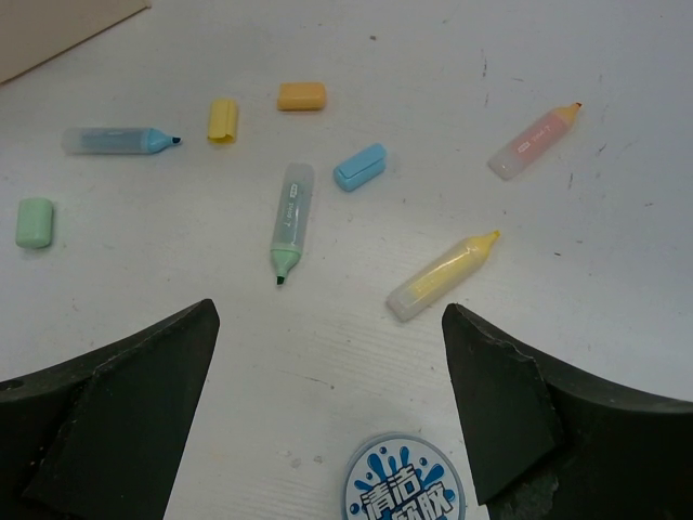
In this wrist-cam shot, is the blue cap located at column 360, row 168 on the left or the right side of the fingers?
Right.
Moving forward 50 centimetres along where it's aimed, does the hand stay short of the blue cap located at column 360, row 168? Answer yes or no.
No.
